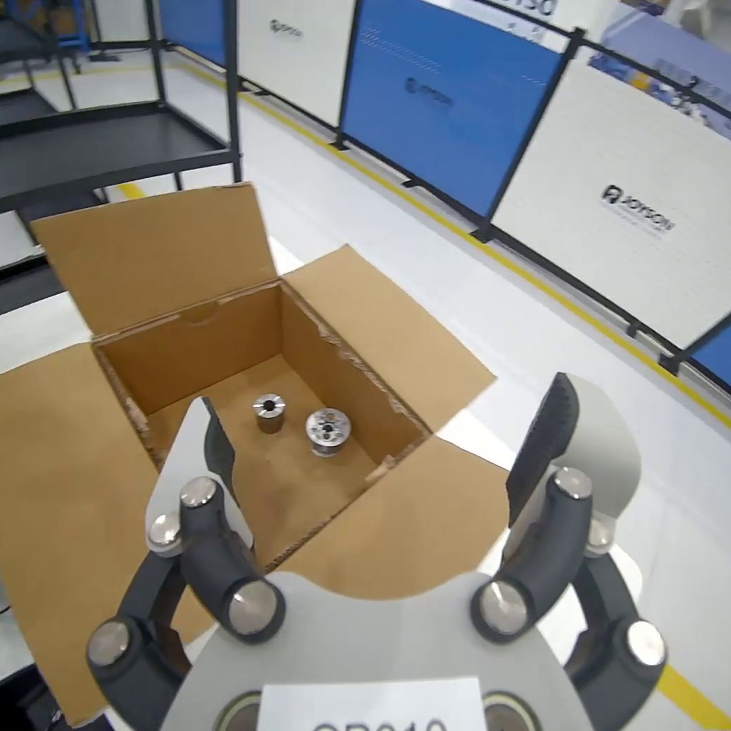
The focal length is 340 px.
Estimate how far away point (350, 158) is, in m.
2.75
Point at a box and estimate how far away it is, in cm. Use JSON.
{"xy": [167, 323], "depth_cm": 38.8}
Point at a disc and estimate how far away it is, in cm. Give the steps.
Pixel: (330, 430)
Opposite edges: (320, 409), (337, 451)
Size in the image = sqrt((337 - 320)**2 + (451 - 409)**2) = 45 px
Physical size ~ 6.3 cm
Depth = focal length * physical size / size in the image = 340 * 6.3 / 45 = 47.6 cm
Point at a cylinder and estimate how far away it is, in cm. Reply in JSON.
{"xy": [269, 412], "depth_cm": 45.2}
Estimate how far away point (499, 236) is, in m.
2.44
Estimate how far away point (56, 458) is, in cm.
25.9
